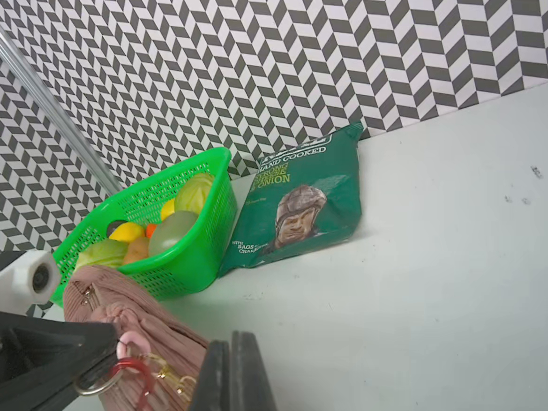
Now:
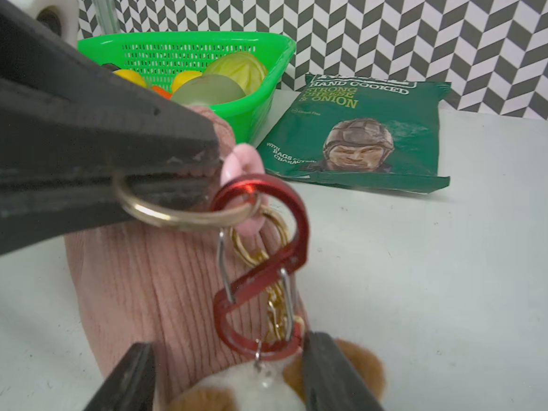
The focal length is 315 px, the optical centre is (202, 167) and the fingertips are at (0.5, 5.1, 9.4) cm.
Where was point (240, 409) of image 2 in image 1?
out of view
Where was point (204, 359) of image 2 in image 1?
out of view
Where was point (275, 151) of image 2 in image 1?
[239, 246]
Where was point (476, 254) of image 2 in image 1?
[392, 278]
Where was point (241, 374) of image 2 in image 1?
out of view
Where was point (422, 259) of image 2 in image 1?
[353, 300]
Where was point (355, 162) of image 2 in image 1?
[295, 233]
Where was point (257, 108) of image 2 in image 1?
[208, 225]
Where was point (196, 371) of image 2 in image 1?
out of view
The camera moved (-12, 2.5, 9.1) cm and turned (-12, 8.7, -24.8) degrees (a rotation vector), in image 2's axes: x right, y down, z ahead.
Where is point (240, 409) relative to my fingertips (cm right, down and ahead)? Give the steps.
Same point in image 1: out of view, so can't triangulate
Depth ≈ 8.5 cm
Right of the camera ≈ 1.0 cm
Down from the camera ≈ 6.1 cm
From the fingertips = (right, down, depth) - fingertips = (1.0, 6.1, 8.5) - (0.5, 5.1, 9.4) = (0.5, 1.0, -0.9) cm
If I closed now, would that point be between the fingertips? yes
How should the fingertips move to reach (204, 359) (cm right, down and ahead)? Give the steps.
Same point in image 1: out of view, so can't triangulate
Depth ≈ 9.3 cm
Right of the camera ≈ 0.0 cm
Down from the camera ≈ 5.3 cm
From the fingertips = (right, down, depth) - fingertips = (0.0, 5.3, 9.3) - (0.5, 5.1, 9.4) = (-0.5, 0.2, -0.1) cm
If I closed now, would that point be between the fingertips? yes
